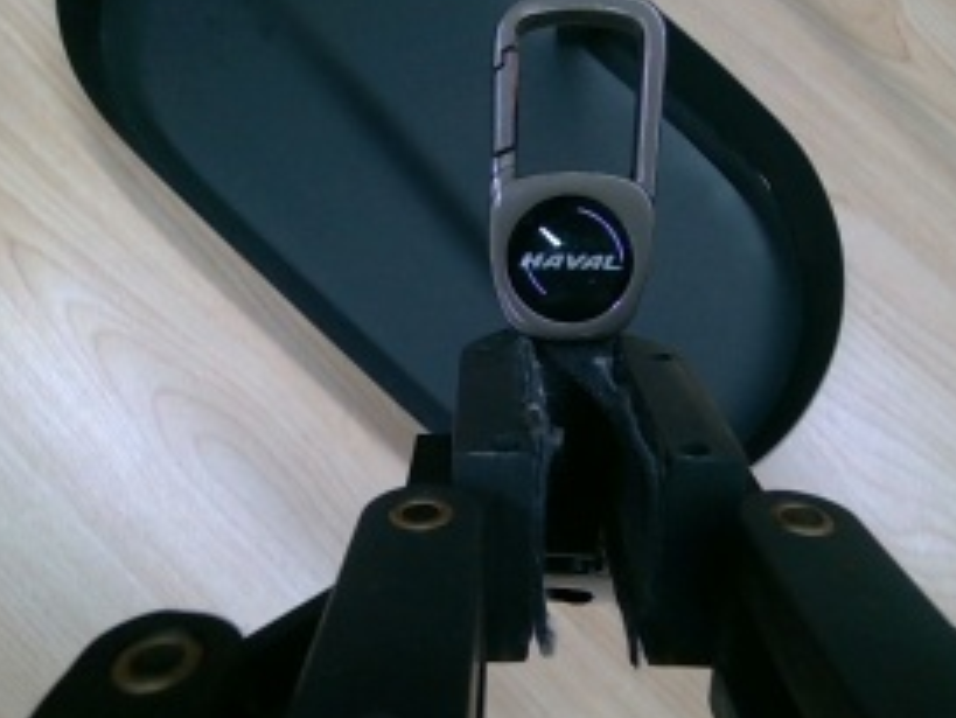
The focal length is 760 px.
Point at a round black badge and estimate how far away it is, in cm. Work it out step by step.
Position in the image: (569, 239)
Edge pixels: (509, 259), (632, 259)
Size in pixels = 632 - 509 = 123 px
Actual size ≈ 1.6 cm
Distance = focal length × actual size / size in pixels = 760 × 1.6 / 123 = 9.9 cm
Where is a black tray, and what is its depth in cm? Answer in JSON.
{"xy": [278, 64], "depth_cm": 27.6}
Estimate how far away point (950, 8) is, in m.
0.296
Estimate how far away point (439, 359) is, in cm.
26.5
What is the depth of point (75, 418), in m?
0.258
